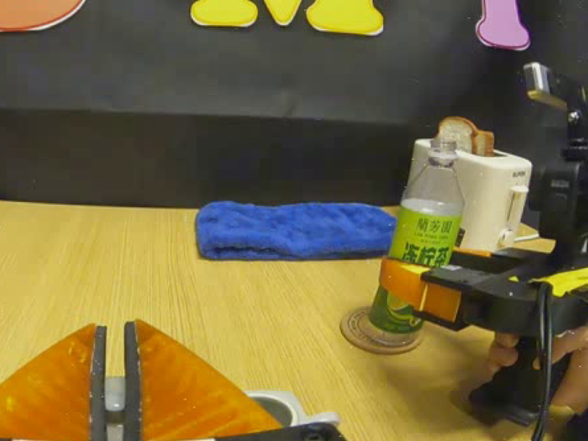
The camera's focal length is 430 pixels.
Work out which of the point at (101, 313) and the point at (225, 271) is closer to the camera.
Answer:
The point at (101, 313).
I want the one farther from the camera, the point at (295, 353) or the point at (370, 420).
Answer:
The point at (295, 353).
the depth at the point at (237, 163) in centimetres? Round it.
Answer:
Around 68 centimetres.
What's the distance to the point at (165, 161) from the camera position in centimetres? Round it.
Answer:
Around 65 centimetres.
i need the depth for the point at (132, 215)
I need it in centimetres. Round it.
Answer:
Around 63 centimetres.
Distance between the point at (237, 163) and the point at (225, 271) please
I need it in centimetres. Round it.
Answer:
Around 25 centimetres.
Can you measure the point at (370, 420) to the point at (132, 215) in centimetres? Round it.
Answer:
Around 51 centimetres.
